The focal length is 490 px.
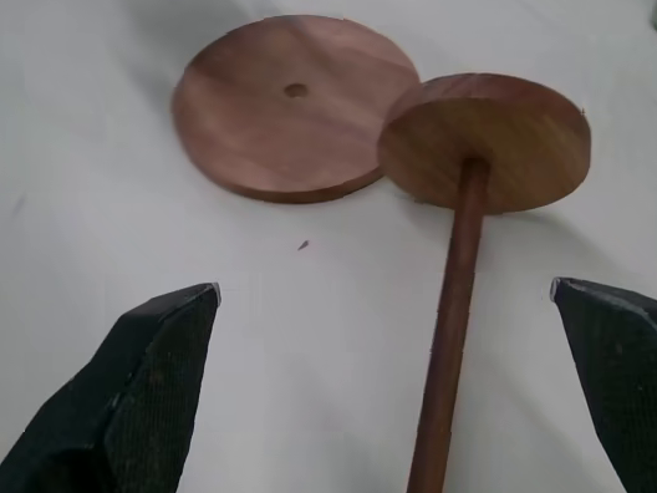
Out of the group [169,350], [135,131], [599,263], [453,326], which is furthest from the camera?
[135,131]

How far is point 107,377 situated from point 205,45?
11.94 inches

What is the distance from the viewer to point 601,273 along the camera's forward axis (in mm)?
227

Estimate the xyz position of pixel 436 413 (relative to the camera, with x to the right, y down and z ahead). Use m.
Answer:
(0.036, 0.056, 0.162)

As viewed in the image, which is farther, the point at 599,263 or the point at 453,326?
the point at 599,263

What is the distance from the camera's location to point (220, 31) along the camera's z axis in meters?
0.33

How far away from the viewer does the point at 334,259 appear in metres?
0.24

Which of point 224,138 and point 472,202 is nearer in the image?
point 472,202

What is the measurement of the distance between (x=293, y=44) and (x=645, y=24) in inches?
9.71

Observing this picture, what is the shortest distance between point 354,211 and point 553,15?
0.721 ft

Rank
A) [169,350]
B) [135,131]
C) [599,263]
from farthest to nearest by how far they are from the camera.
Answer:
[135,131] > [599,263] > [169,350]

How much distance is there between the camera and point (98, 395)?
0.06 m

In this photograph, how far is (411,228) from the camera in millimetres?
250

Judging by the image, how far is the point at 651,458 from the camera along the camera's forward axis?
68mm

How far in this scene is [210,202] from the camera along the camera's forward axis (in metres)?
0.26

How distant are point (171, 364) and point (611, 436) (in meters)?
0.07

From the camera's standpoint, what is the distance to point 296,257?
245mm

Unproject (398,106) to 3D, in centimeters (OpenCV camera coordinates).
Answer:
(2.9, -5.7, 20.1)

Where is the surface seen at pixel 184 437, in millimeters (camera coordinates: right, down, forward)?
(-23, 31, 80)

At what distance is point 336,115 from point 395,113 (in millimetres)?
80

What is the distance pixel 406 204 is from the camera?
0.846 feet

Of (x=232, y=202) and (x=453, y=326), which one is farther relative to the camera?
(x=232, y=202)

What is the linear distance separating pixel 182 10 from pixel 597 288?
0.34 metres
